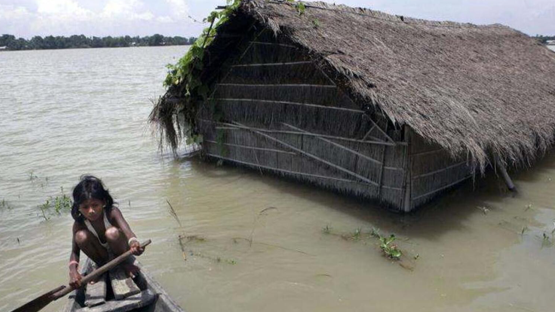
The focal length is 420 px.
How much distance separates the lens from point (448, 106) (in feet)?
16.4

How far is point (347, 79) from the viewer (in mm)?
4737

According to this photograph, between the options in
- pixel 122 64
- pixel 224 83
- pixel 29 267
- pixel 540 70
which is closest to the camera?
pixel 29 267

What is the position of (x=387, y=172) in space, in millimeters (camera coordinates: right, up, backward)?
(1329, -204, -5117)

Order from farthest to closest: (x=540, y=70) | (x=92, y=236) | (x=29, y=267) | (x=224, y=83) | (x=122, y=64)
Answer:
(x=122, y=64)
(x=540, y=70)
(x=224, y=83)
(x=29, y=267)
(x=92, y=236)

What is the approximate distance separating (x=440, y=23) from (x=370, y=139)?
5198 millimetres

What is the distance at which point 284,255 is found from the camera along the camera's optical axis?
4364 mm

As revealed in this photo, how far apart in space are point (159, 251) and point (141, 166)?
138 inches

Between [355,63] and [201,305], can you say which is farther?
[355,63]

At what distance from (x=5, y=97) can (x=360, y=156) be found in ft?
51.7

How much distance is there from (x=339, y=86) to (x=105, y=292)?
3.25 meters

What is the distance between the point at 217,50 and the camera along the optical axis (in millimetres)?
6441

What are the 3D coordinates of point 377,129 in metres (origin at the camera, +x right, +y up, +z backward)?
(1.20, 0.32, -5.08)

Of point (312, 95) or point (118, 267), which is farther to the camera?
point (312, 95)

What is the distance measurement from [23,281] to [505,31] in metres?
11.6

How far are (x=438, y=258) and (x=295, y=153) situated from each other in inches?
104

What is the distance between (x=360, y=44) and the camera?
575 cm

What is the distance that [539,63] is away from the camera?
30.9ft

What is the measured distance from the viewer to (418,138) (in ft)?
16.1

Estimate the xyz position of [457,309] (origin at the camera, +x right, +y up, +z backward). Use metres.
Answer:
(1.46, -1.25, -3.42)

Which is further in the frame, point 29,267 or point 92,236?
point 29,267

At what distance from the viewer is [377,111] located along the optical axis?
455 centimetres

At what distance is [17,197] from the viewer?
20.4 feet
